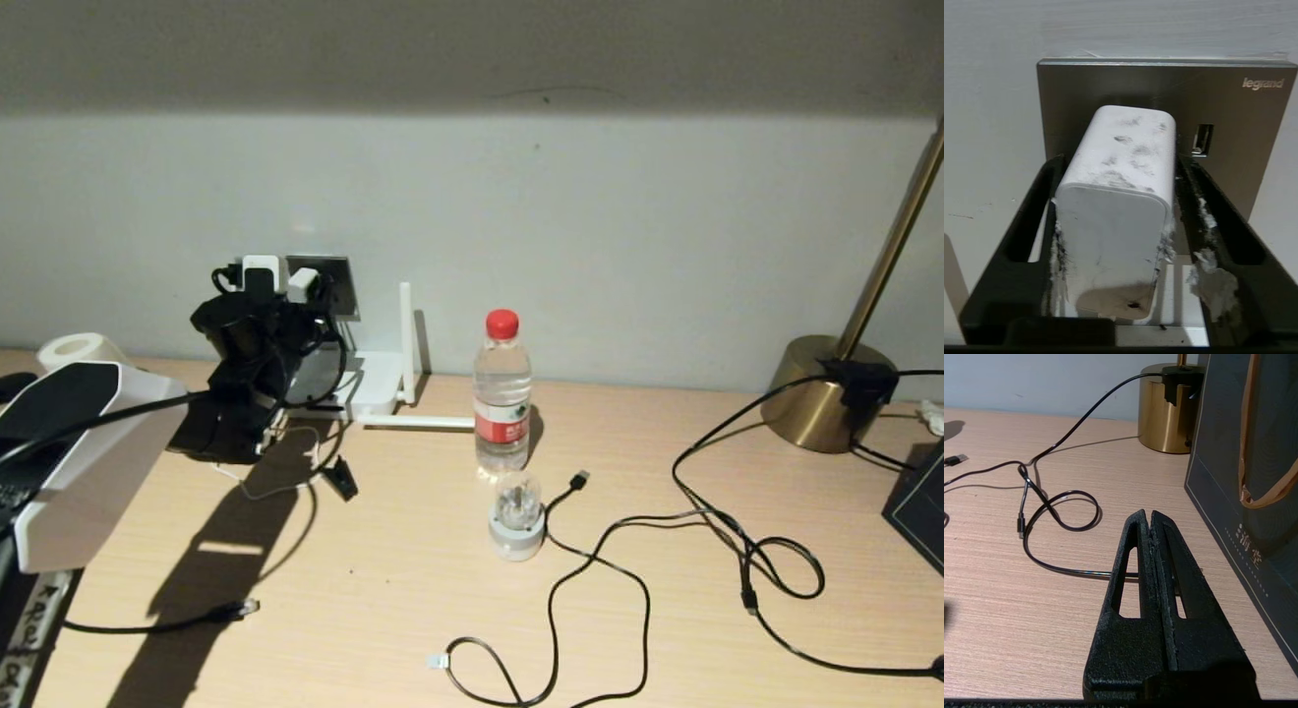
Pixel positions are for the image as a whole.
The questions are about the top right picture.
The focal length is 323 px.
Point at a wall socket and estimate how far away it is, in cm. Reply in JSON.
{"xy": [1237, 142], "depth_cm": 12.2}
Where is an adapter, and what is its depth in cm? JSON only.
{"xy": [1119, 206], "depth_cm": 8.8}
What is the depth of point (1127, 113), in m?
0.114
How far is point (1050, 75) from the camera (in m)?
0.115
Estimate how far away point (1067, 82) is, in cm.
11.6
